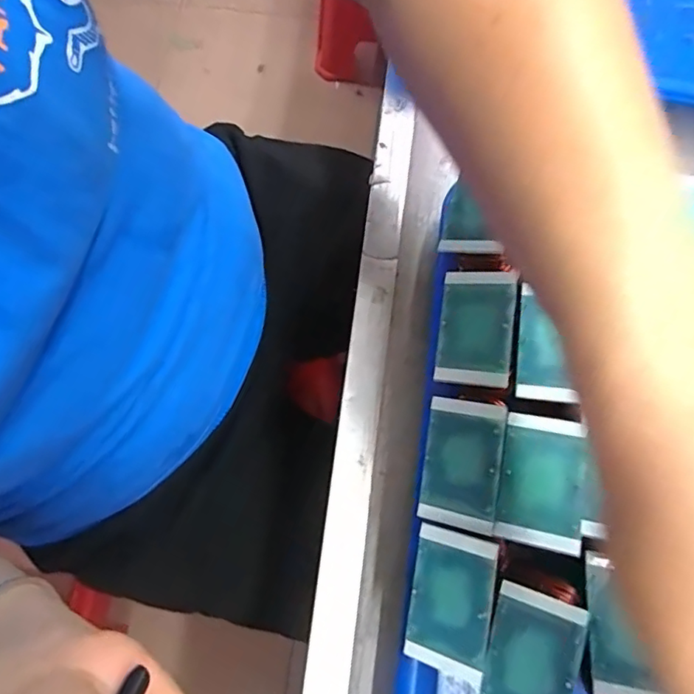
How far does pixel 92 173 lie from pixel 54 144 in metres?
0.024

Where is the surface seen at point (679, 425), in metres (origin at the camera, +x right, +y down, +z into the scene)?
(0.065, 0.015, 0.112)

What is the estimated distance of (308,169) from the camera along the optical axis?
16.95 inches

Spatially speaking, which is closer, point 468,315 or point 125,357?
point 468,315

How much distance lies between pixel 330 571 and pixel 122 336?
0.519 feet

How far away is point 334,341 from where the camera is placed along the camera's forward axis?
488 millimetres

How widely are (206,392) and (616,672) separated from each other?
248 millimetres

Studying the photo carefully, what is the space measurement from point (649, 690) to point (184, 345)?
0.261 meters

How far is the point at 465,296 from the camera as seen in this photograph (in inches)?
9.48

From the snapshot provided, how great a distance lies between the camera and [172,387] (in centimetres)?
31.9

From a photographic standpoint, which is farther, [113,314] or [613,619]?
[113,314]

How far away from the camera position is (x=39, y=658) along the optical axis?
0.177 m

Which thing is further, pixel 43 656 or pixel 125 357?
pixel 125 357

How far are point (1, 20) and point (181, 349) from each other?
18.9cm

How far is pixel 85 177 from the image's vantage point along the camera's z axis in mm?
204

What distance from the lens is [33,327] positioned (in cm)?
21.4

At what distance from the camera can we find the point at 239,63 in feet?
3.856

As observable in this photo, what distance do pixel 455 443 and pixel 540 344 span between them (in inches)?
2.20

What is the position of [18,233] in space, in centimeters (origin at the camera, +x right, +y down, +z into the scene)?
(-12.3, -4.3, 19.3)

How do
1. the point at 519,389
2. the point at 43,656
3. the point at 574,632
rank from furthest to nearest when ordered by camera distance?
the point at 519,389 > the point at 574,632 > the point at 43,656

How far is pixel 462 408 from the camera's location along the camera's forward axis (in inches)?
8.90

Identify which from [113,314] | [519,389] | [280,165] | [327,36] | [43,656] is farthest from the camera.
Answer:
[327,36]

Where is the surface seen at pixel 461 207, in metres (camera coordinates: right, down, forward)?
(0.053, -0.065, 0.255)
